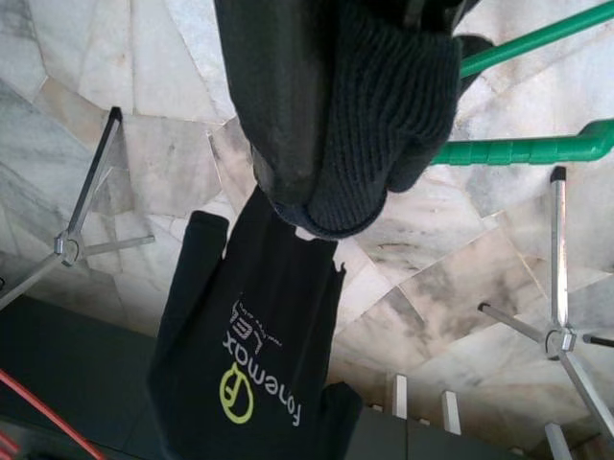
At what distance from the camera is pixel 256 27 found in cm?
7.0

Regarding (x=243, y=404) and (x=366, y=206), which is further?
(x=243, y=404)

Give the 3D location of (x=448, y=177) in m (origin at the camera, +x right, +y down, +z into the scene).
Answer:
(0.339, -0.145, 0.899)

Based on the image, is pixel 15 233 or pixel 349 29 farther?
pixel 15 233

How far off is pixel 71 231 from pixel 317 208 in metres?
0.97

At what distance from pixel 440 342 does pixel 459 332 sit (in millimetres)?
77

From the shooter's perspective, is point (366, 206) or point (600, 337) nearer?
point (366, 206)

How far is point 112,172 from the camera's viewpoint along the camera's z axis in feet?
3.56

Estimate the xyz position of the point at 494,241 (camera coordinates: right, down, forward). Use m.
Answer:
(0.487, 0.005, 0.978)

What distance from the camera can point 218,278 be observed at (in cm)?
56.8

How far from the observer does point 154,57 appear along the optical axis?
2.829 ft

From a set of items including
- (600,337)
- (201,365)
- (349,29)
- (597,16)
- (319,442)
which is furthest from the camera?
(600,337)

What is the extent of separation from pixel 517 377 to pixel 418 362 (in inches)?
12.79

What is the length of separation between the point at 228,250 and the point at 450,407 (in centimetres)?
111.1

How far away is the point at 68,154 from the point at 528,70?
1170mm

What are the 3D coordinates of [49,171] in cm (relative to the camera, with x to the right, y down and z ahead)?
(-76.5, -20.4, 113.9)

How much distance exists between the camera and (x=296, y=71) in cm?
7.2

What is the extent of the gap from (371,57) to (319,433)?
652 millimetres

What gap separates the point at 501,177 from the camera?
878mm

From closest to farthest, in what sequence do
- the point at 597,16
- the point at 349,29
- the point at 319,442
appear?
the point at 349,29, the point at 597,16, the point at 319,442

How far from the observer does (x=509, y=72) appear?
756 mm

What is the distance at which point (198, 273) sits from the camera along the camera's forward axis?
534mm

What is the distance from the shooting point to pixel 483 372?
129.5cm
